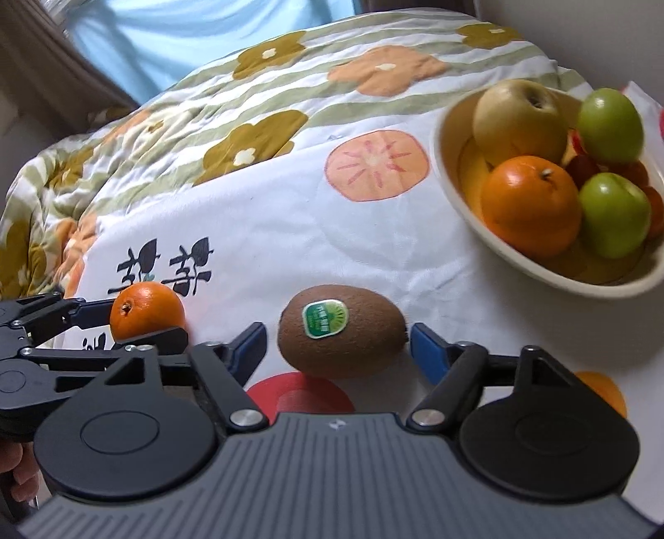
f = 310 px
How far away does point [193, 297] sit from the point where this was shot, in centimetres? 21.0 centimetres.
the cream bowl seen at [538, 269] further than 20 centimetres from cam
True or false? False.
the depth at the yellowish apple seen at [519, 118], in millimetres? 150 millimetres.
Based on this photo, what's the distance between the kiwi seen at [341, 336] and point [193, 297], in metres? 0.140 metres.
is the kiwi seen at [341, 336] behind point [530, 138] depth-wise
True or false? False.
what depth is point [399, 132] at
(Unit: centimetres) 24.9 centimetres.
